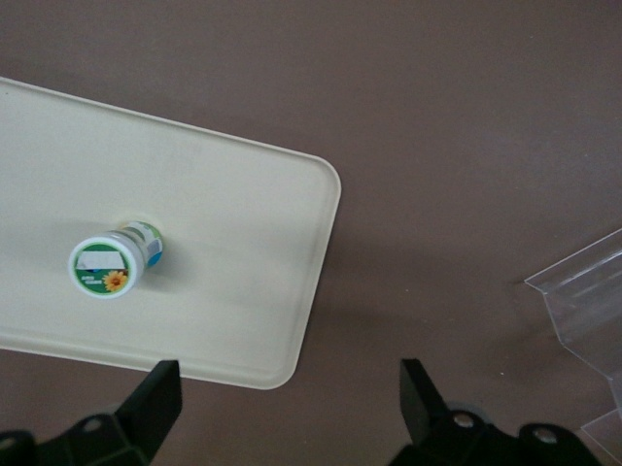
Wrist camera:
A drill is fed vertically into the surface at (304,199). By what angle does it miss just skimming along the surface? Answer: 89 degrees
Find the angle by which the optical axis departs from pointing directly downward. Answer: 13 degrees
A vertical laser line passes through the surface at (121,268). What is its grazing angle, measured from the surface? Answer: 89 degrees
